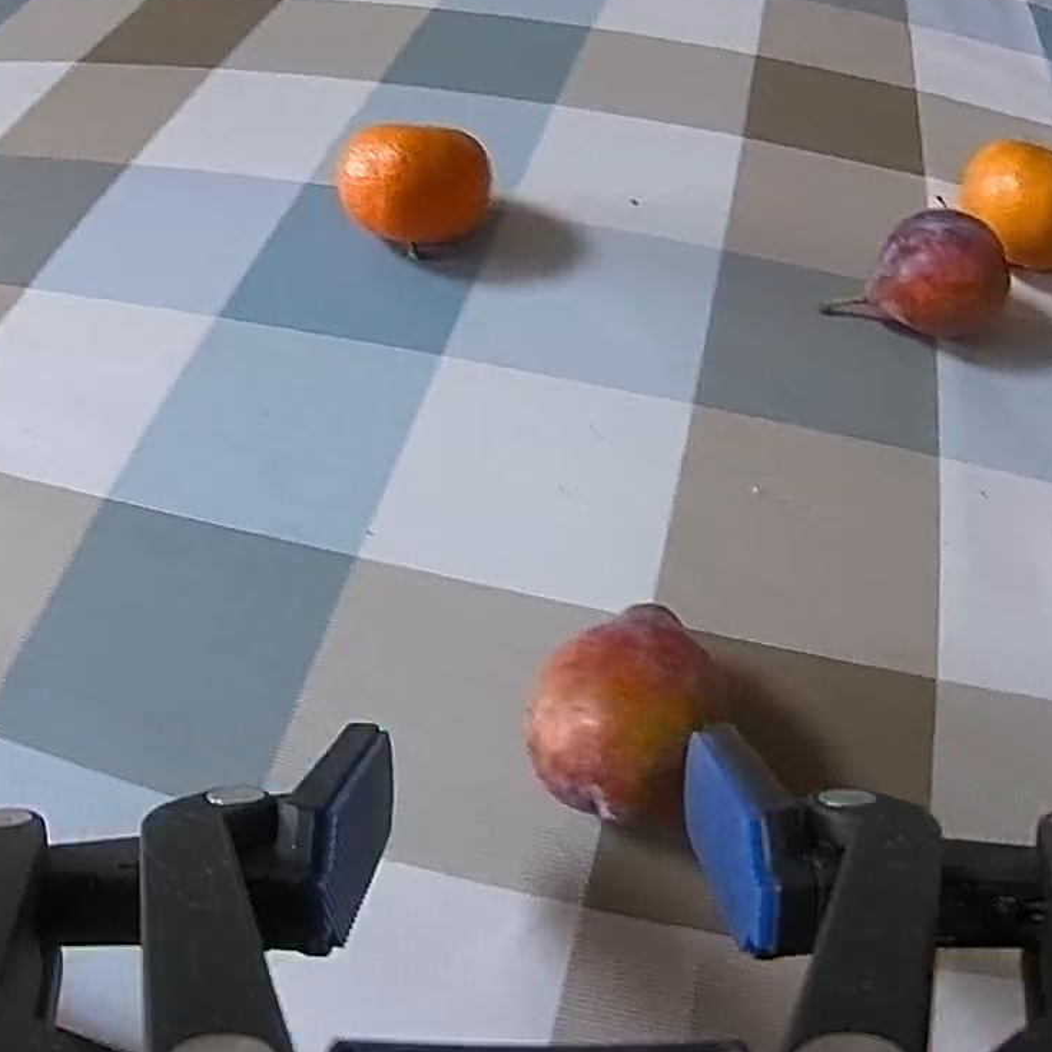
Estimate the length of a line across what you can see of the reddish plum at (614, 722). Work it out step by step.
Real size ≈ 3.9 cm
Opposite edges: (572, 806), (670, 613)
Size in the image = √((670 − 572)² + (806 − 613)²) = 216 px
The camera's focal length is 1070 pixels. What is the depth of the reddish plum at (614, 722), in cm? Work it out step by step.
Distance from the camera = focal length × real size / size in the image = 1070 × 3.9 / 216 = 19.3 cm
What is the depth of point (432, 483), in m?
0.246
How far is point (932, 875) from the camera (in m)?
0.085
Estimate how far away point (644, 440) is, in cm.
25.7
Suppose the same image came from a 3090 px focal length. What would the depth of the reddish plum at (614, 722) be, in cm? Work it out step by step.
Distance from the camera = focal length × real size / size in the image = 3090 × 3.9 / 216 = 55.8 cm
